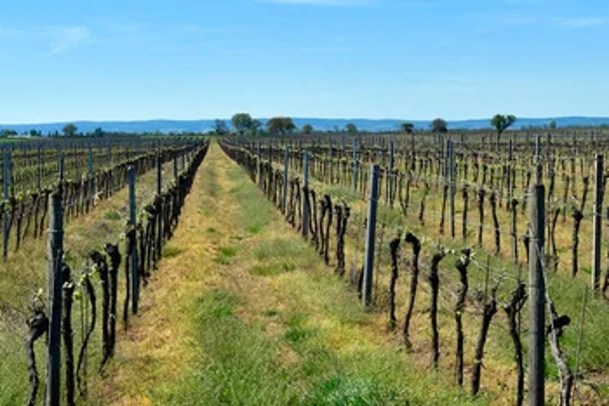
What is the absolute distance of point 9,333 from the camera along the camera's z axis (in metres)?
8.37

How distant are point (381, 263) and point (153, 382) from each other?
25.1 feet

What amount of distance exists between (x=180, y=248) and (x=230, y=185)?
2080 centimetres

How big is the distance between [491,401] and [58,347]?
3.88 m

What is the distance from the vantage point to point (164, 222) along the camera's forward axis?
56.9 feet

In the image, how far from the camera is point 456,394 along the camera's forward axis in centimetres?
639

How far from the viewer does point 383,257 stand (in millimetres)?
14884

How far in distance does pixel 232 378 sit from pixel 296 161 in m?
41.5

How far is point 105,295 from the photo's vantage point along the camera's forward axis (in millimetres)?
7472

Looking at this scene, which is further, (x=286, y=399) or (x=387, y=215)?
(x=387, y=215)

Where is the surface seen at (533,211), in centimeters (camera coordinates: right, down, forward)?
(176, 7, 577)

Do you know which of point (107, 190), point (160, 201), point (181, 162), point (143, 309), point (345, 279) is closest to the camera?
point (143, 309)

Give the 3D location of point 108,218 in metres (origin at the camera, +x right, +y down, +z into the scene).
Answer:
(-5.68, 0.45, 20.95)

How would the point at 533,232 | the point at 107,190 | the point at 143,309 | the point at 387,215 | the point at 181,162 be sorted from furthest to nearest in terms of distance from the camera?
1. the point at 181,162
2. the point at 107,190
3. the point at 387,215
4. the point at 143,309
5. the point at 533,232

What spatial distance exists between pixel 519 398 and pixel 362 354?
7.21 feet

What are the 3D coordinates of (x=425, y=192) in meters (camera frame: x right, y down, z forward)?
(4.35, -0.35, 26.90)

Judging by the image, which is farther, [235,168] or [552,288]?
[235,168]

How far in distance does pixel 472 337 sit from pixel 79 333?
4747 millimetres

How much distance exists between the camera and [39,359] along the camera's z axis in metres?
7.13

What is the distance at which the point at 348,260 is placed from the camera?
583 inches

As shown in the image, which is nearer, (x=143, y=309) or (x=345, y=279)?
(x=143, y=309)

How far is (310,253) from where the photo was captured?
15.0 metres

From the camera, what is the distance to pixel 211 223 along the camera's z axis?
2072cm
